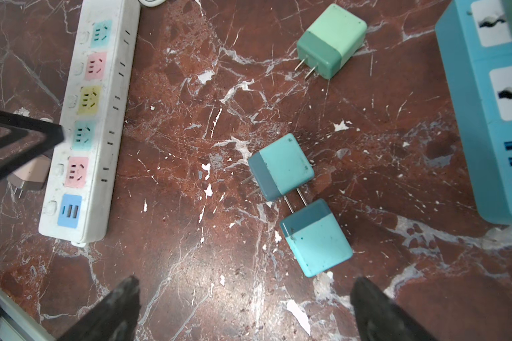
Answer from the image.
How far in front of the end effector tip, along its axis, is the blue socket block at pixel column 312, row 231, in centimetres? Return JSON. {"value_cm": 7.1}
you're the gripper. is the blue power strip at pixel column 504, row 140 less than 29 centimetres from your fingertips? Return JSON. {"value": true}
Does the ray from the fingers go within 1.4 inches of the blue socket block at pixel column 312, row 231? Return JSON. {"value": false}
